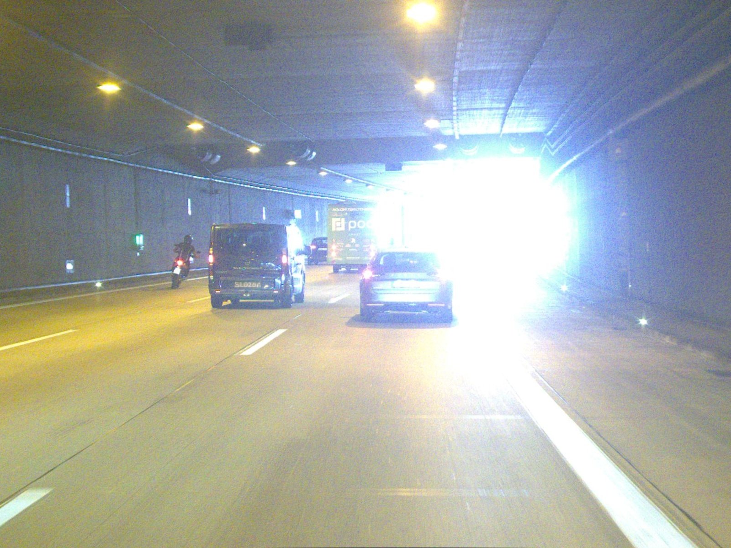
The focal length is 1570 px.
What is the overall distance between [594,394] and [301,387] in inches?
122

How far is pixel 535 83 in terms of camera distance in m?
36.9

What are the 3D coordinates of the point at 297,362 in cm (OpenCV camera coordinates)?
(-85, 110, 1958)

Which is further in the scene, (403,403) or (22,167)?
(22,167)

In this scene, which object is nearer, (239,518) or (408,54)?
(239,518)

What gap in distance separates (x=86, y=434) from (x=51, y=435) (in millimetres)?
272

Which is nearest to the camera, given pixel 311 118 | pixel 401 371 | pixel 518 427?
pixel 518 427

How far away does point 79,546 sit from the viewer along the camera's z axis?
792 centimetres

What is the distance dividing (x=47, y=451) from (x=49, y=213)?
3436 centimetres

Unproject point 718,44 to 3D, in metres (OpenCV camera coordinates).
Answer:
(5.18, -3.35, 22.89)

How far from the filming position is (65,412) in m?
14.1

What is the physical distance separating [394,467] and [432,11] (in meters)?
13.4

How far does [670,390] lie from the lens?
16.3 m

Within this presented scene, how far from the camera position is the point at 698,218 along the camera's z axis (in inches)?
1121

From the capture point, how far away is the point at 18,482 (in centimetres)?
1004

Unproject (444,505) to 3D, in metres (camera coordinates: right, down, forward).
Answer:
(0.46, 1.34, 9.13)

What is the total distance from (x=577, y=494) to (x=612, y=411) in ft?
16.0

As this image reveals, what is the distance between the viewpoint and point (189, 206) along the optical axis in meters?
65.6

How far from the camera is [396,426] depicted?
13.1 meters

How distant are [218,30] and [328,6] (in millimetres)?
2926

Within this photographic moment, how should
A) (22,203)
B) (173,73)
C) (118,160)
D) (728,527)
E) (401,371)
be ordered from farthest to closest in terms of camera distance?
(118,160), (22,203), (173,73), (401,371), (728,527)

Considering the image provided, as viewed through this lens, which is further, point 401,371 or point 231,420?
point 401,371

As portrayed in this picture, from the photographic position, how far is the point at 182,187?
6449cm
